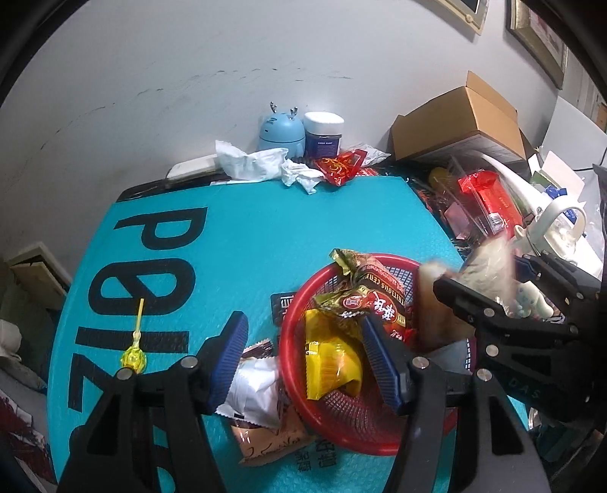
| camera-to-surface at <290, 331> distance | 16.6 cm |
| estimated depth of the surface at <297, 268> | 27.2 cm |
| depth at the surface at <286, 101> | 36.5 cm |
| distant one of the surface at <197, 284>, the surface at <359, 428> | The surface at <197, 284> |
